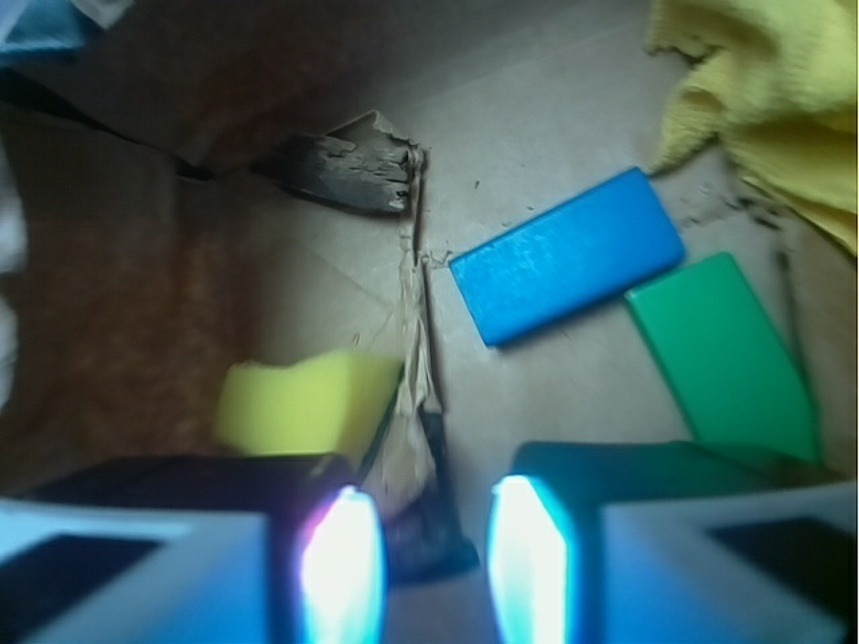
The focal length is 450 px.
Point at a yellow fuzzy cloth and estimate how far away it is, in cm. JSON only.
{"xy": [771, 86], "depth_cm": 9.7}
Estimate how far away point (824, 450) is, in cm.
9.7
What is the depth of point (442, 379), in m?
0.143
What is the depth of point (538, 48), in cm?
13.5
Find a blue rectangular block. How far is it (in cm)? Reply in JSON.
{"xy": [607, 240], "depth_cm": 11.6}
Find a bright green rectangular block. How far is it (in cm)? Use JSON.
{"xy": [732, 374], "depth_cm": 10.6}
